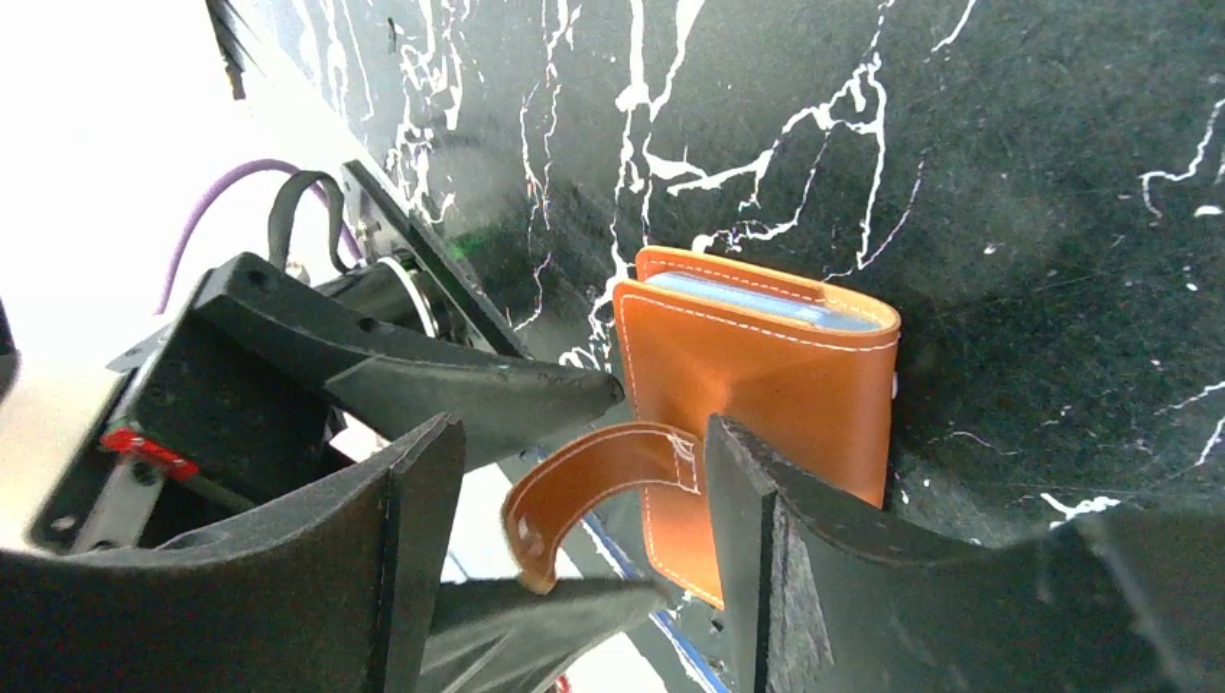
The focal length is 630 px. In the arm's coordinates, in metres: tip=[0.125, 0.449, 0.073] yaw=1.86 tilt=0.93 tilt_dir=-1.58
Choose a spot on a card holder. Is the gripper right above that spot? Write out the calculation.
Card holder: pixel (737, 361)
Spot straight below the gripper: (668, 379)
Gap right in the picture ≈ 0.018 m
Gap up in the picture ≈ 0.015 m
Picture right, in the arm's axes = (cos(yaw), sin(yaw)) = (cos(1.86), sin(1.86)) = (-0.285, 0.958)
Picture up, in the arm's axes = (-sin(yaw), cos(yaw)) = (-0.958, -0.285)
Move = gap right × picture right + gap up × picture up = 0.018 × (-0.285, 0.958) + 0.015 × (-0.958, -0.285) = (-0.019, 0.013) m
Goal = tip + move = (0.125, 0.449) + (-0.019, 0.013) = (0.106, 0.462) m
Distance to move = √((-0.019)² + 0.013²) = 0.023 m
Lined up (within 0.02 m)? 0.023 ≥ 0.02, so no
